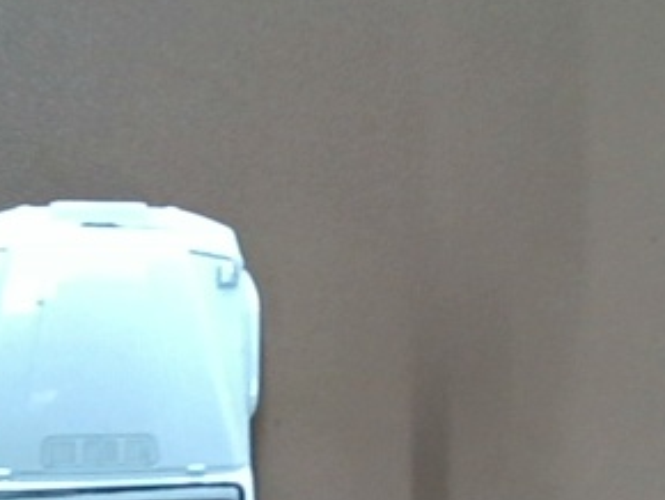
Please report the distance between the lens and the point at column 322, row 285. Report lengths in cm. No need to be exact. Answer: about 17 cm
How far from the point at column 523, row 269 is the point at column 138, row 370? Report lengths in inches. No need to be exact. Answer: about 3 in
